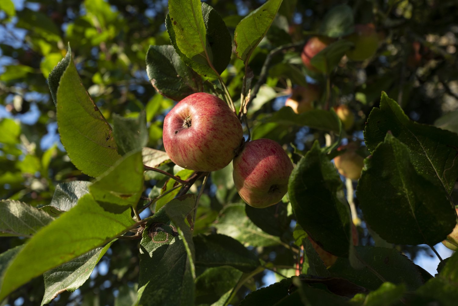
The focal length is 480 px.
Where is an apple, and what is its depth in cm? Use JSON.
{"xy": [201, 133], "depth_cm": 37.1}
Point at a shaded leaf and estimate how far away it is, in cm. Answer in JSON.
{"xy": [82, 125], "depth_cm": 34.0}
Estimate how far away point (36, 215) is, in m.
0.327
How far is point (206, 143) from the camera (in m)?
0.371
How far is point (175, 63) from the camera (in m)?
0.444
